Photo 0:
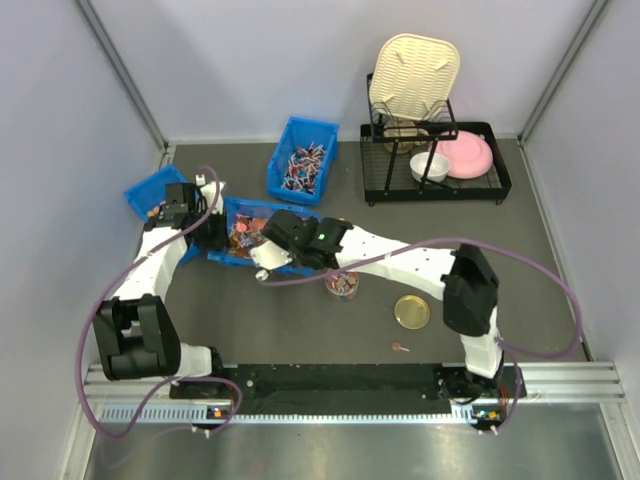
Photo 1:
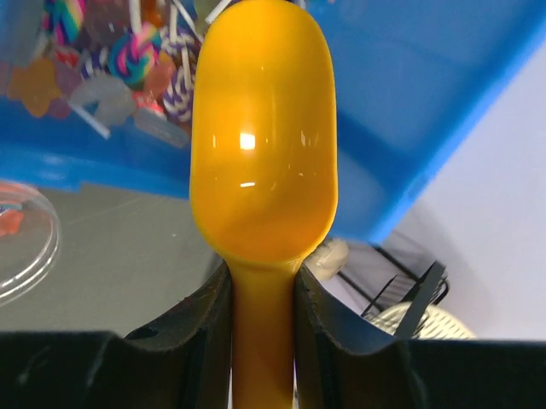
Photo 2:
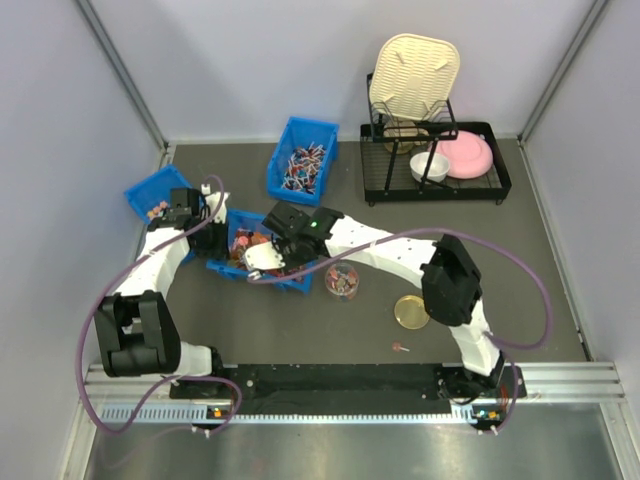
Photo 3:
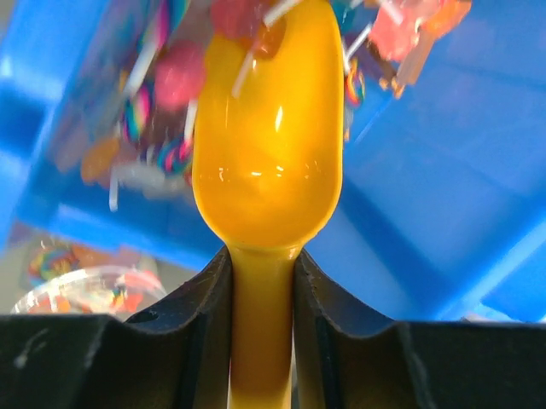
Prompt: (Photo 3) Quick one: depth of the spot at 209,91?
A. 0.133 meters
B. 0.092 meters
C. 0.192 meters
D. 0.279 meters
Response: A.

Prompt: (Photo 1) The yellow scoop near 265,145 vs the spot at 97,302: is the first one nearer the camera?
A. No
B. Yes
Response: B.

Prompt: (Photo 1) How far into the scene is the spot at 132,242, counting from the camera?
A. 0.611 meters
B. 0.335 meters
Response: B.

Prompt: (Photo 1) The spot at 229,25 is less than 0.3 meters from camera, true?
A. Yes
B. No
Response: A.

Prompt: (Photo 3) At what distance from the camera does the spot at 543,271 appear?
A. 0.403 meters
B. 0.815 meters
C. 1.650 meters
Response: A.

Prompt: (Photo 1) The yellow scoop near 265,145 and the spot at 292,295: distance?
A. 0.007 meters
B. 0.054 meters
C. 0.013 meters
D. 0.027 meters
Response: B.

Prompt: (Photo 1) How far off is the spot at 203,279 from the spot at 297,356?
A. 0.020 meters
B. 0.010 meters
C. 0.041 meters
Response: C.

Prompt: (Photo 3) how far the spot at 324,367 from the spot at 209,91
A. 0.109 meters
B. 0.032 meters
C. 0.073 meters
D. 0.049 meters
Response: A.

